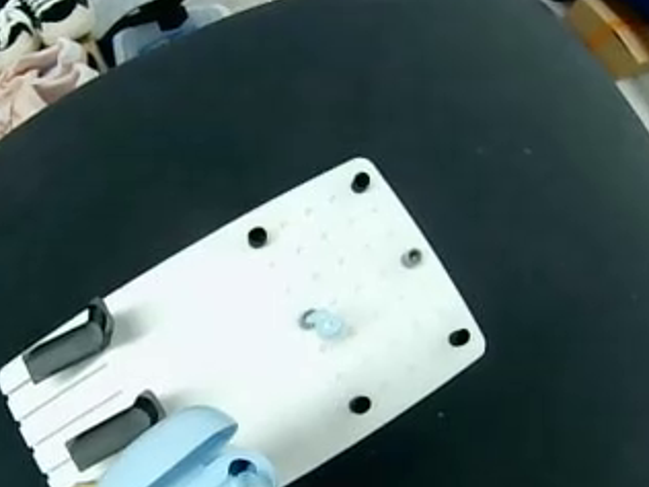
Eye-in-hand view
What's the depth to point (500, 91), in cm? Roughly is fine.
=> 37 centimetres
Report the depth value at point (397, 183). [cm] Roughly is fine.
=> 31 centimetres
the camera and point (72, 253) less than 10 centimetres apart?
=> no
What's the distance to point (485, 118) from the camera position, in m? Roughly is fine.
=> 0.35 metres
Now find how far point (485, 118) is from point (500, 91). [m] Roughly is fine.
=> 0.05 metres
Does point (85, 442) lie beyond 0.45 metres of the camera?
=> no
